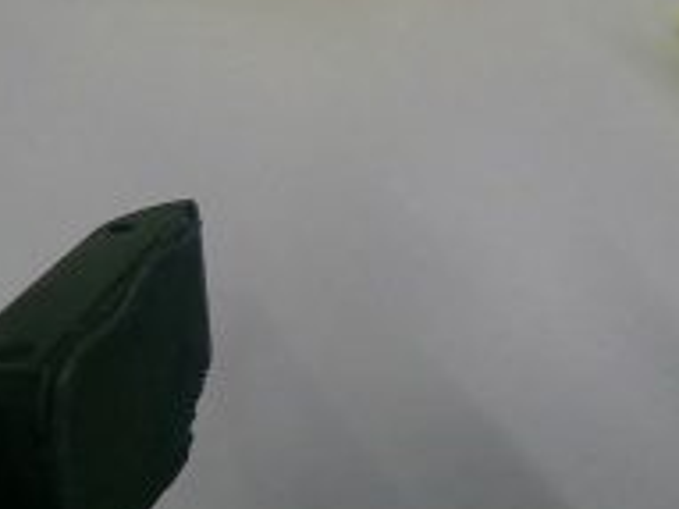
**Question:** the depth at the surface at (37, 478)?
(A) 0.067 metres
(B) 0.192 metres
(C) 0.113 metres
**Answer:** A

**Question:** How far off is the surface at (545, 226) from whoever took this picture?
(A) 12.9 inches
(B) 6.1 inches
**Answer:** B

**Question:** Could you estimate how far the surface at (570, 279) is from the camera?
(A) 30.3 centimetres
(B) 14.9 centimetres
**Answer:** B

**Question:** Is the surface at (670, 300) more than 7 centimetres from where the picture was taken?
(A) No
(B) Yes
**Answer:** B

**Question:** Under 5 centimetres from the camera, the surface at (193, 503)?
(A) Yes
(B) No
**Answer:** B

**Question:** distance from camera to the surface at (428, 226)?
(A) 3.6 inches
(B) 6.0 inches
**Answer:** B

